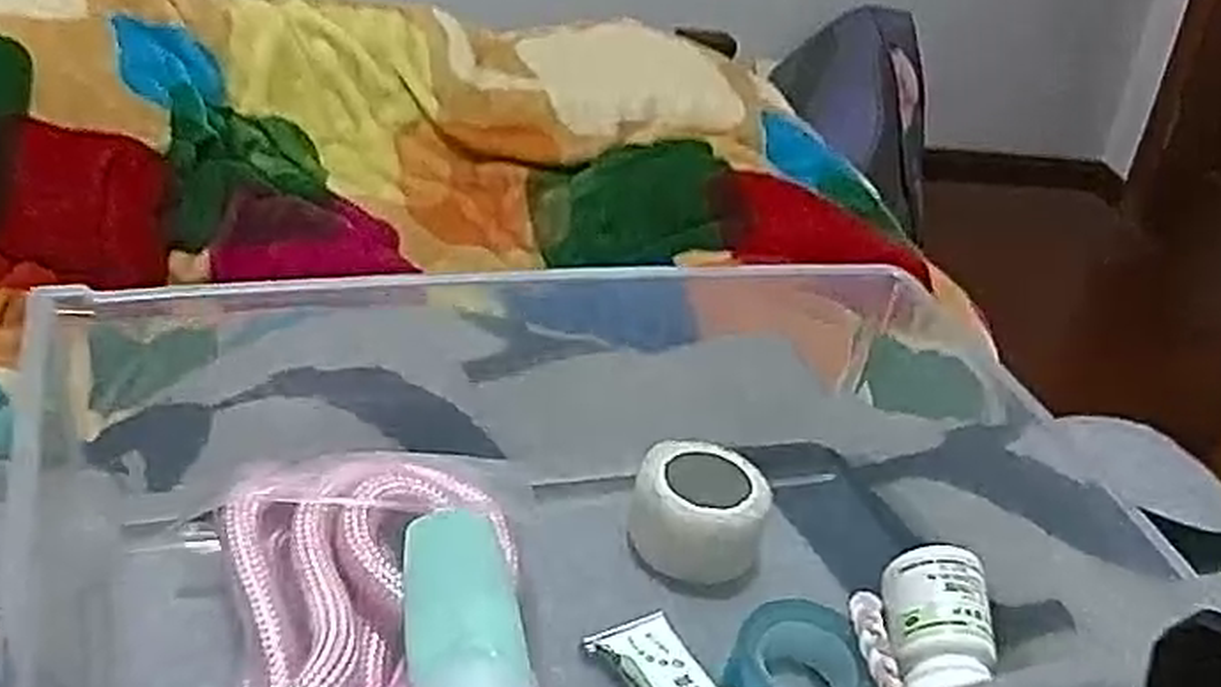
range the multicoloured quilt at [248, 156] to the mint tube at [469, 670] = 63.0 cm
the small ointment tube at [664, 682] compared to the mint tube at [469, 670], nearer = the mint tube
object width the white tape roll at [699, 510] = 3.8 cm
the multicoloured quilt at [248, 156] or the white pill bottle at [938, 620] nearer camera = the white pill bottle
